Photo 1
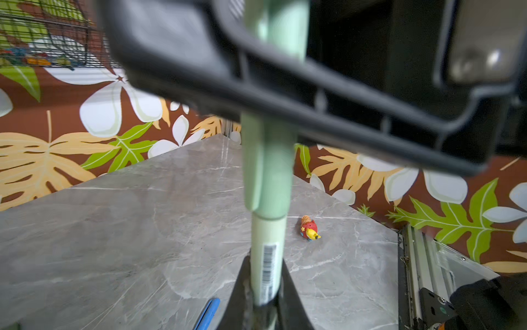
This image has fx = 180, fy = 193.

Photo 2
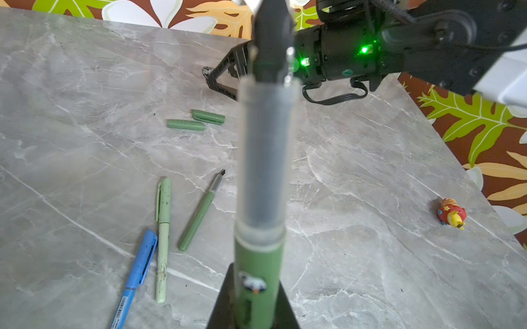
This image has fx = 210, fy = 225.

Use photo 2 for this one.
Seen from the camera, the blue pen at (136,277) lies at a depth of 22.9 cm.
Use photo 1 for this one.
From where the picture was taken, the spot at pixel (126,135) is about 49.6 cm away.
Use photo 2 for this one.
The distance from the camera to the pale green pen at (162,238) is 25.6 cm.
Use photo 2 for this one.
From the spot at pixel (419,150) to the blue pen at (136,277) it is 64.0 cm.
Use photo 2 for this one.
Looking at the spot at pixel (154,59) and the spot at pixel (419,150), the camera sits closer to the spot at pixel (154,59).
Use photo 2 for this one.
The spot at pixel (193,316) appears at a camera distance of 24.3 cm.
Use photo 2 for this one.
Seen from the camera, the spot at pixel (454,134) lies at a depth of 65.0 cm.
